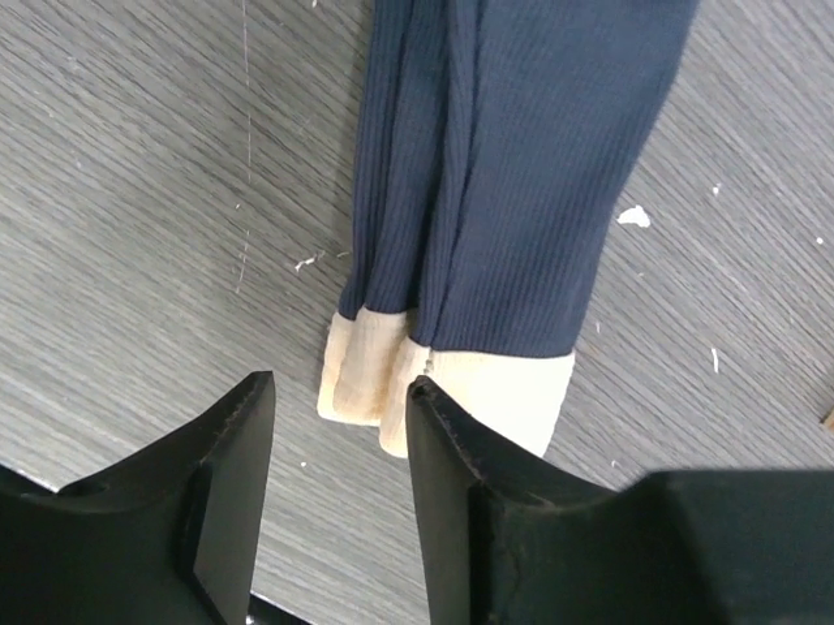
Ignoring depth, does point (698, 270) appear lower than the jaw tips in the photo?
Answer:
No.
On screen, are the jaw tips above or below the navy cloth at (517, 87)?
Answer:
The jaw tips appear below the navy cloth at (517, 87) in the photo.
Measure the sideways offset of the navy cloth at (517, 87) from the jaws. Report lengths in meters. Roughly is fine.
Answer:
Close to 0.04 meters to the right.
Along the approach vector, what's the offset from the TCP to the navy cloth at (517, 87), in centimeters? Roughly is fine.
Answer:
5 centimeters ahead.
